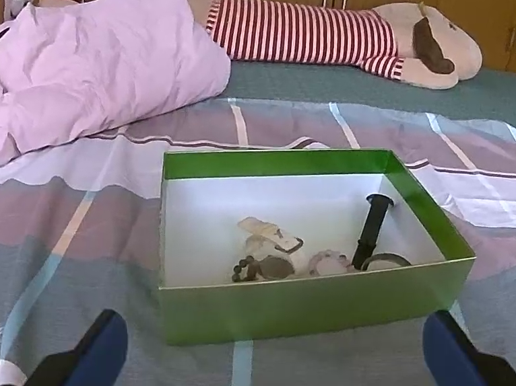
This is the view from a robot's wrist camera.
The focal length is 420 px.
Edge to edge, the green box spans 11.9 inches.
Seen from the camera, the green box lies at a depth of 19.7 inches.
